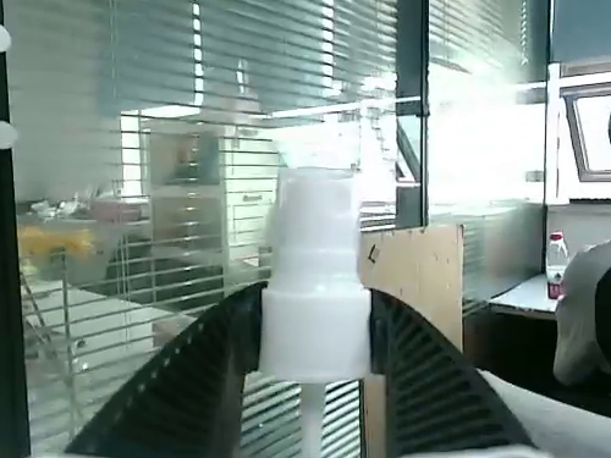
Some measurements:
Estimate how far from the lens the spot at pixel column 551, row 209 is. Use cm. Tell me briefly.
Looks like 203.6 cm.
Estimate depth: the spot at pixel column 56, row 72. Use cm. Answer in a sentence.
It's about 66.5 cm away.
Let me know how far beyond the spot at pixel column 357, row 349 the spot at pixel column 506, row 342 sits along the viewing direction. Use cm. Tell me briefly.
Around 159.8 cm, I think.
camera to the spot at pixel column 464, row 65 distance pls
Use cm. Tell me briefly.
146.3 cm from the camera.
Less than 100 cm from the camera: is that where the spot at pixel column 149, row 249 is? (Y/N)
Y.
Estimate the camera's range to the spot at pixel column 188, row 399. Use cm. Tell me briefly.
Somewhere near 9.6 cm.
